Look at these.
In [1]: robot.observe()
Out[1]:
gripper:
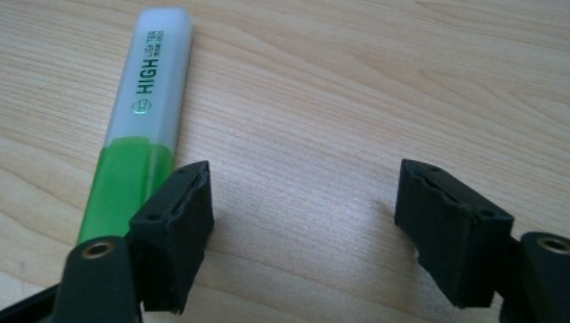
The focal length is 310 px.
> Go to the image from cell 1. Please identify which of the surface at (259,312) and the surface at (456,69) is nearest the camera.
surface at (259,312)
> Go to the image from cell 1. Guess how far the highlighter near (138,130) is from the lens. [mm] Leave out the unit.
108
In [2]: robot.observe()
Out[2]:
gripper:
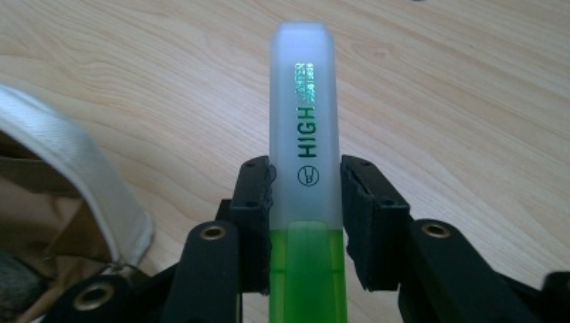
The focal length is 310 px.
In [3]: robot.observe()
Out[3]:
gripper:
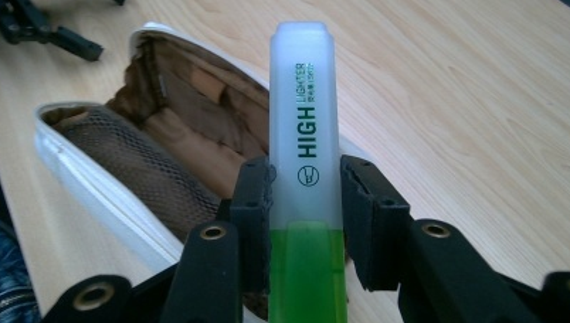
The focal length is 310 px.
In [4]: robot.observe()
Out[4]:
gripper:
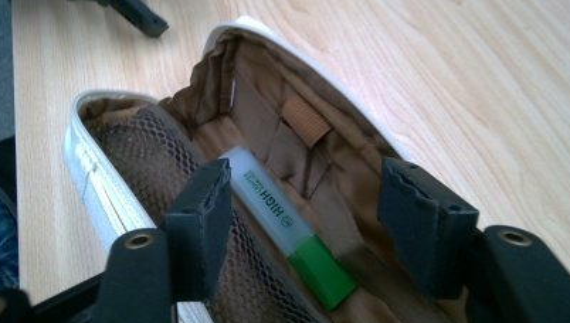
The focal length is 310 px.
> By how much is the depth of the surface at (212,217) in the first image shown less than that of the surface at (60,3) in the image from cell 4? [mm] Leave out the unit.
173
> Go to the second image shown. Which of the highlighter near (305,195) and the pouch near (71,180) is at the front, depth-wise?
highlighter
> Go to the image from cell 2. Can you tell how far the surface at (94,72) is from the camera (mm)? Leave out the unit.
243
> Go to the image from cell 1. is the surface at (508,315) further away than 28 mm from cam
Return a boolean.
true
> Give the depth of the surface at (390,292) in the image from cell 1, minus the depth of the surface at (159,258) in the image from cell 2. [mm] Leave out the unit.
-88
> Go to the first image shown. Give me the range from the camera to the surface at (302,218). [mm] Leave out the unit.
108
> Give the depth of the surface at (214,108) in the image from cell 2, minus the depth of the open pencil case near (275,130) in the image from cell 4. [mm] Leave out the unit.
50
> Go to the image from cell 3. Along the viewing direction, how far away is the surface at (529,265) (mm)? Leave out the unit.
240
